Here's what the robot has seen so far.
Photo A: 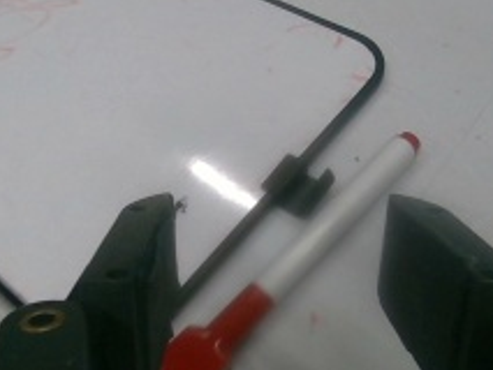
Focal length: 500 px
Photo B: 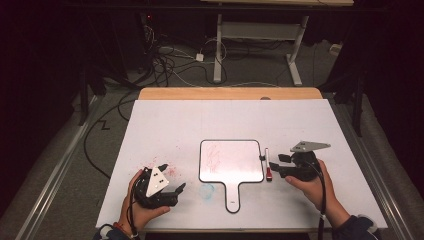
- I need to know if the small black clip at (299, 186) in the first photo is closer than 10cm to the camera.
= nope
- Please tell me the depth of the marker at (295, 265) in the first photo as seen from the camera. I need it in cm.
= 15.6
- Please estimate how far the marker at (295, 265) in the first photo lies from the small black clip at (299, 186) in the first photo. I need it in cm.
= 2.8
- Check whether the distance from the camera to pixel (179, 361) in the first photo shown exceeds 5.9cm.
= yep
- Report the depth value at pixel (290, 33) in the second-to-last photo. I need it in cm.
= 21.1
